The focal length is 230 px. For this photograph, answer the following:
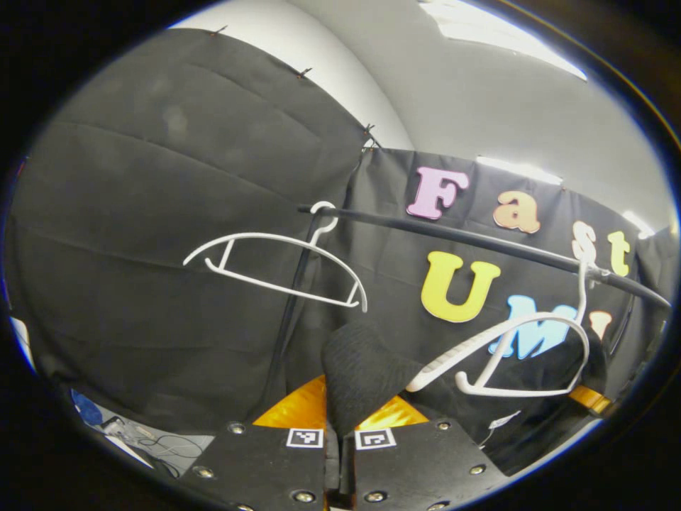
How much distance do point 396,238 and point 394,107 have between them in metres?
2.32

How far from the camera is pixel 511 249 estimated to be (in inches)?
8.96

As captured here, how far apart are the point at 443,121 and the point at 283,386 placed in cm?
321.1

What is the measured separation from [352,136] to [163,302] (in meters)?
1.39

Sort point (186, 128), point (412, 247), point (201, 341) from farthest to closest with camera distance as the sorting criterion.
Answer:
1. point (412, 247)
2. point (201, 341)
3. point (186, 128)

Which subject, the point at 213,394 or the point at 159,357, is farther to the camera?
the point at 213,394

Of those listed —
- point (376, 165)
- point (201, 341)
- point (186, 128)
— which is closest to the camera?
point (186, 128)

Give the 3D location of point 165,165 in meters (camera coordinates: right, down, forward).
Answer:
(-0.560, -0.334, 0.508)

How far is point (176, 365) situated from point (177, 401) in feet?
0.91

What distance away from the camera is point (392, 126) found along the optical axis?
2.15m

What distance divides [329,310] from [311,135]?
0.97 metres

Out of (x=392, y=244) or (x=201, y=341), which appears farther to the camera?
(x=392, y=244)

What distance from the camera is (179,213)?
0.60 meters

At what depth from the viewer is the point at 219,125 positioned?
0.62 meters

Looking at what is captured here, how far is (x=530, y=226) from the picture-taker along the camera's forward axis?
2.389 feet

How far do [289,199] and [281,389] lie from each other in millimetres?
1091

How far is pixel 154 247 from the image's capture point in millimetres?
541

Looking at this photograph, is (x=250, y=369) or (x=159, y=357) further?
(x=250, y=369)

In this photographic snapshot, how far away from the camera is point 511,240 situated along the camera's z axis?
77.1 cm

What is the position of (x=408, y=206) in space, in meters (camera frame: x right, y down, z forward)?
(0.352, -0.284, 1.104)

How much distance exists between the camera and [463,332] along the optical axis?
2.425 feet

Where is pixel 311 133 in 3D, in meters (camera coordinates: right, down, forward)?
(-0.144, -0.700, 0.989)

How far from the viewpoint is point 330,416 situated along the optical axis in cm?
8.2
